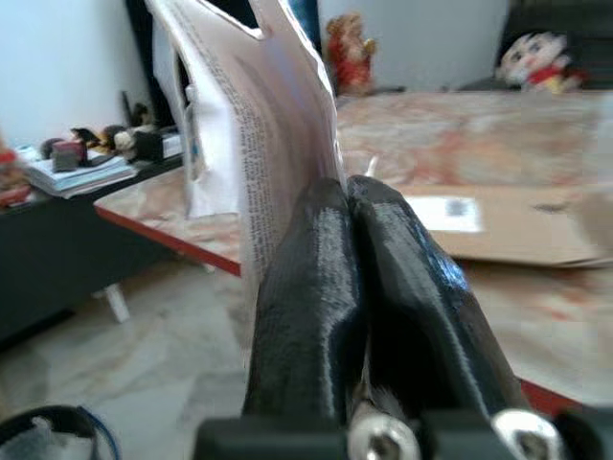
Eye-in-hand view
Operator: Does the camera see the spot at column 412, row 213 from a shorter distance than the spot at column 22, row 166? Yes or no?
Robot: yes
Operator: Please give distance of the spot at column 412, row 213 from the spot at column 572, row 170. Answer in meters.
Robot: 0.432 metres
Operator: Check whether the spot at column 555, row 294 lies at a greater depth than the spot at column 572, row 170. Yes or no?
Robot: no
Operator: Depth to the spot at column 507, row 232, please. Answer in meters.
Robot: 0.289 metres
